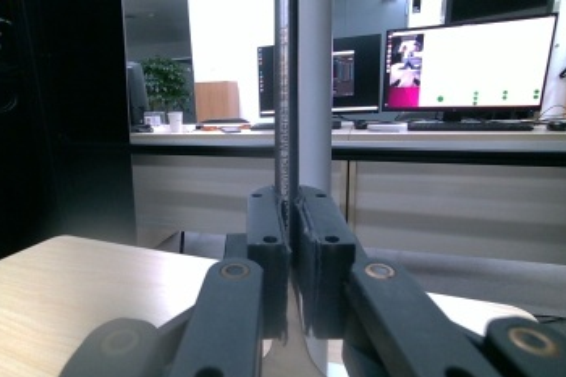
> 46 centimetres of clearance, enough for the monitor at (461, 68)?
yep
